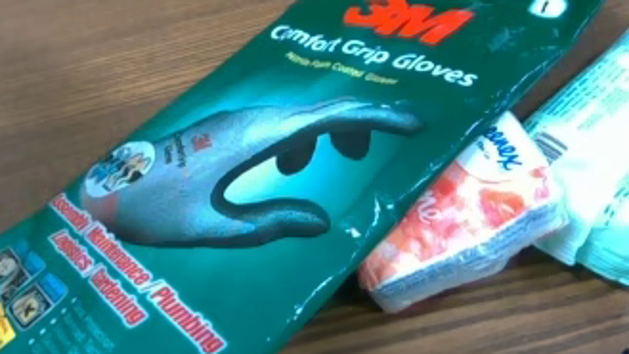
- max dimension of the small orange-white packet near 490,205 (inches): 2.9
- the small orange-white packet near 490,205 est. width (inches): 1.5
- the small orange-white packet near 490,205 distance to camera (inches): 7.9
